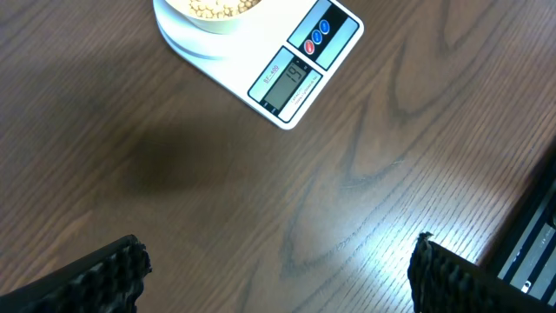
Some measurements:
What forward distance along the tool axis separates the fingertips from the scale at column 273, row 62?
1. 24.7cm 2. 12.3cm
1. 24.7cm

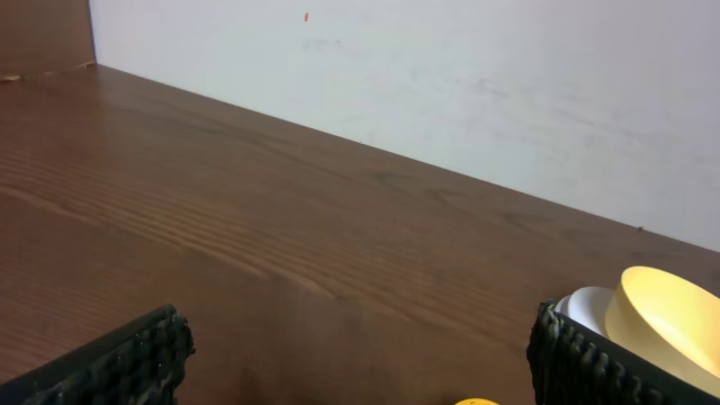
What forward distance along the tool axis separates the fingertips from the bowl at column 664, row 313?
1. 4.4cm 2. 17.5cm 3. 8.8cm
2. 17.5cm

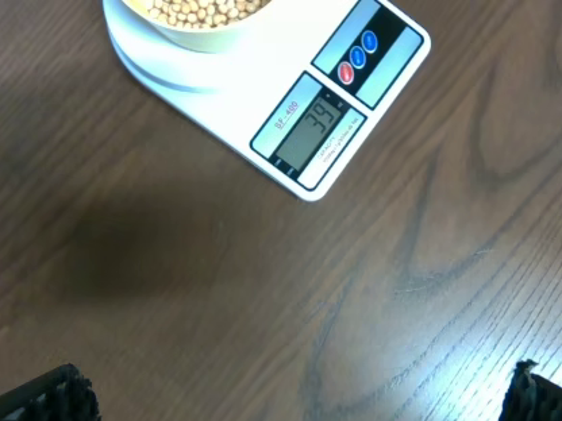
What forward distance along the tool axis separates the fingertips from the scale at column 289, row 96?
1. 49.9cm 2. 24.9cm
2. 24.9cm

